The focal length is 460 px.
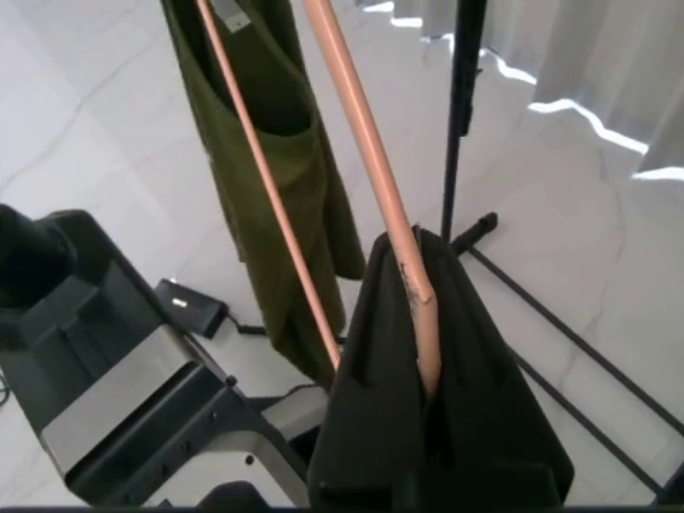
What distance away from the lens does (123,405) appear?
0.41 meters

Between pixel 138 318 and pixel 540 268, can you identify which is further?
pixel 540 268

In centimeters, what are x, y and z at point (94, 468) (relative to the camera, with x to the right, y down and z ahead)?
(-20.8, 17.9, 39.9)

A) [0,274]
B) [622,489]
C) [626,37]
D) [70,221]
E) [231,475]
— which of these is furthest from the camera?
[626,37]

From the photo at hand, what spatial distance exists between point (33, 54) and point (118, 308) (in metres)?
2.00

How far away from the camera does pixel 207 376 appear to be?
427 millimetres

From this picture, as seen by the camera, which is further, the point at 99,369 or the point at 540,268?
the point at 540,268

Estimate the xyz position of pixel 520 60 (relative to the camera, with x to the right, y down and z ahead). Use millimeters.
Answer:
(612, -670, 1531)

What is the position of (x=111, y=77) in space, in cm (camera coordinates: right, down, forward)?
(-87.7, -68.4, 180.4)

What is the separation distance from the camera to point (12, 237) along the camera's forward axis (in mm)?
440

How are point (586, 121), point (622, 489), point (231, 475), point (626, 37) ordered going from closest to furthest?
1. point (231, 475)
2. point (622, 489)
3. point (626, 37)
4. point (586, 121)

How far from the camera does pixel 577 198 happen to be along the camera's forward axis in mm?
1296

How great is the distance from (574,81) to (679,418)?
101.1 cm

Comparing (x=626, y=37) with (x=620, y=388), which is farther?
(x=626, y=37)

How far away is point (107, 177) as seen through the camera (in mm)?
1542

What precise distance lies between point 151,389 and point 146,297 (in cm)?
10.3

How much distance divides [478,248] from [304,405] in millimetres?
672

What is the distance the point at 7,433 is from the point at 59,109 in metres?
1.18

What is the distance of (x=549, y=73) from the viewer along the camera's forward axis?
4.593 feet

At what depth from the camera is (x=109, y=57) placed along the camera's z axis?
6.132ft

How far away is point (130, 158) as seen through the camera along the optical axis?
62.01 inches

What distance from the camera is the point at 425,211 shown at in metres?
1.33

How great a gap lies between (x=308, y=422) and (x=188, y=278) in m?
0.64
